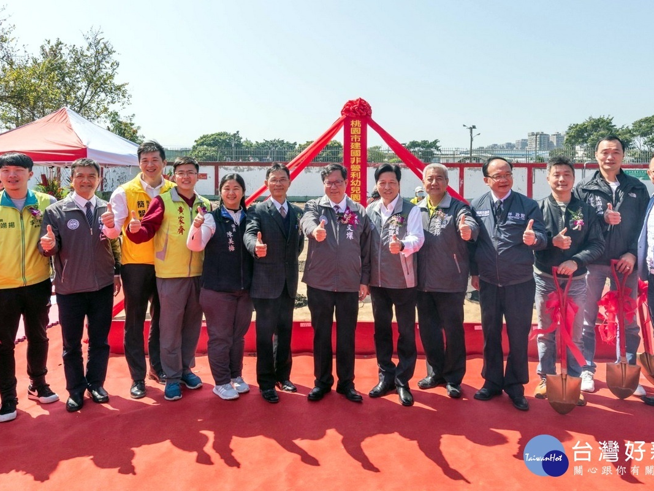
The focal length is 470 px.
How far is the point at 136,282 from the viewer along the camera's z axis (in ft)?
9.96

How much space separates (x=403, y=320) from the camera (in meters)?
3.00

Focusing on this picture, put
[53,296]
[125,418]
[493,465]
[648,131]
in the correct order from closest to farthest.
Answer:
[493,465] < [125,418] < [53,296] < [648,131]

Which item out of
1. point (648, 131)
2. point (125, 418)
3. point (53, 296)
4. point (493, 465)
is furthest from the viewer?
point (648, 131)

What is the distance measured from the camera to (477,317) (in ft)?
15.8

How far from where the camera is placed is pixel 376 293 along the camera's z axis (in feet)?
9.94

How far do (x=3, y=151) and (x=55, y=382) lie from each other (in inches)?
153

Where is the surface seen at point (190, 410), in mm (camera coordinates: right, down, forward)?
(-815, 991, 2860)

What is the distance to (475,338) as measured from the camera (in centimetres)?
377

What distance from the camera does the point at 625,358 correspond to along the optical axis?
2941 mm

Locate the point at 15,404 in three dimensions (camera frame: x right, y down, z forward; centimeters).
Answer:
(-182, 93, 282)

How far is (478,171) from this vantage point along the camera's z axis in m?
20.0

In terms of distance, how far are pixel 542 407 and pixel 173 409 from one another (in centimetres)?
225

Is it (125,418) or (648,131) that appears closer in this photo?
(125,418)

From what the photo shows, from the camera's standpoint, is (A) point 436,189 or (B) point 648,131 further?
(B) point 648,131

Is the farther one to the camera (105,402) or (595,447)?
(105,402)

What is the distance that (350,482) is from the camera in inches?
83.3

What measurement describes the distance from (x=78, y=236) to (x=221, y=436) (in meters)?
1.43

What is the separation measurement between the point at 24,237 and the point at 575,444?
3.24m

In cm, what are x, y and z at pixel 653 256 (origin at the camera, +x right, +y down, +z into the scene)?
(198, 6, 281)

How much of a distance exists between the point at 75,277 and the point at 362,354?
2151 millimetres

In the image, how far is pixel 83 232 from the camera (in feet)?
9.35

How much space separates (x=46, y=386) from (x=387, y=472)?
2.21 m
